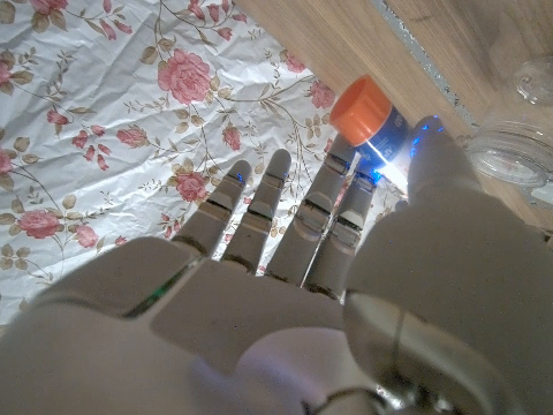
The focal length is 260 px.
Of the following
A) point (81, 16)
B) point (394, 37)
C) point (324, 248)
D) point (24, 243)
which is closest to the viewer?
point (324, 248)

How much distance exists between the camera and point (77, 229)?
1.556ft

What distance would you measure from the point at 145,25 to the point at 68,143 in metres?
0.209

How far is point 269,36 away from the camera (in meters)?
0.486

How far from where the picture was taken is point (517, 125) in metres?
0.211

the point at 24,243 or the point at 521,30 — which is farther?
the point at 24,243

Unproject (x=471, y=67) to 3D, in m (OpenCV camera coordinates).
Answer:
(0.215, -0.142, 0.271)

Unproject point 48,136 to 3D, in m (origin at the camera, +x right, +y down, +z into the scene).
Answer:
(-0.345, -0.099, 0.428)

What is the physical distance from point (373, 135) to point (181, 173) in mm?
452

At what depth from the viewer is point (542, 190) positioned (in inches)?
15.15

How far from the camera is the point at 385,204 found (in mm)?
655

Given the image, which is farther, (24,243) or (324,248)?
(24,243)

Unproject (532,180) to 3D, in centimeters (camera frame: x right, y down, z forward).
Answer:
(24.1, -2.3, 22.4)

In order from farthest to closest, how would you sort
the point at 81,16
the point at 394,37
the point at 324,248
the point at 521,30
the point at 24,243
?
the point at 24,243
the point at 81,16
the point at 394,37
the point at 521,30
the point at 324,248

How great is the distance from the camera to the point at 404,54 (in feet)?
1.037

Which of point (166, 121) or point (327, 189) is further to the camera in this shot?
point (166, 121)

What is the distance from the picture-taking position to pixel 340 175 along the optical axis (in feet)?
0.436

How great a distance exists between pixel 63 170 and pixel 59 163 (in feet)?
0.036

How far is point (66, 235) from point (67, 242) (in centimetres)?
1.2

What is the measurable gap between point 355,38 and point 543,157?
253 millimetres

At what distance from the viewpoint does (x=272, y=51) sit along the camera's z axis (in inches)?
19.48

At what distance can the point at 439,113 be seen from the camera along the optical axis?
392mm

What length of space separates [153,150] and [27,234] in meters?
0.231
